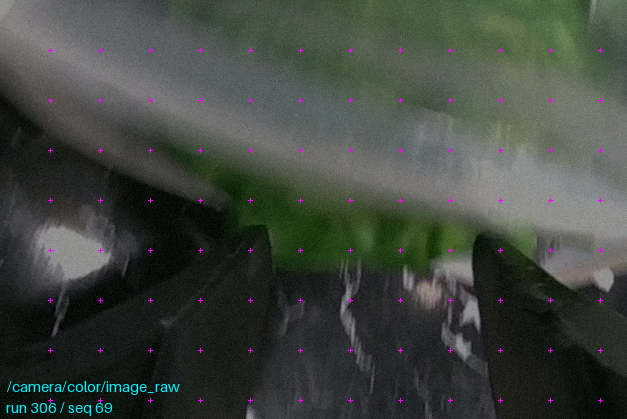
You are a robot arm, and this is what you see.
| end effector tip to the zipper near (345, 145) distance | 2.0 in |
